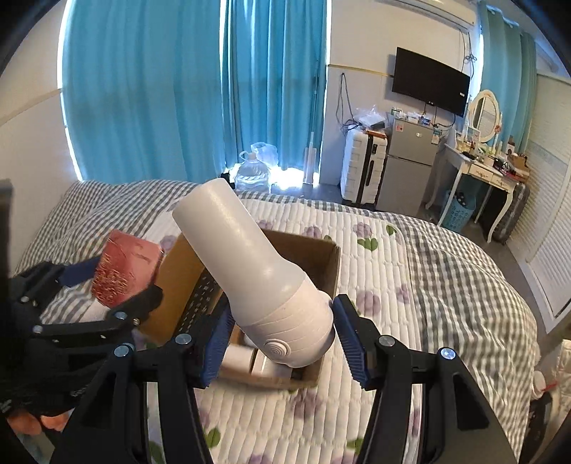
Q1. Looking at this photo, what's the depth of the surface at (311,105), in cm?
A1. 175 centimetres

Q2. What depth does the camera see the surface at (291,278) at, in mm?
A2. 94 millimetres

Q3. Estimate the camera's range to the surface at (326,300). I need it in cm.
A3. 11 centimetres

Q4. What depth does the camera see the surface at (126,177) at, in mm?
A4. 997 millimetres

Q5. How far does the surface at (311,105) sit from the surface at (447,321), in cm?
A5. 202 centimetres

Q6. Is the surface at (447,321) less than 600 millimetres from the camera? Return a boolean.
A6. true

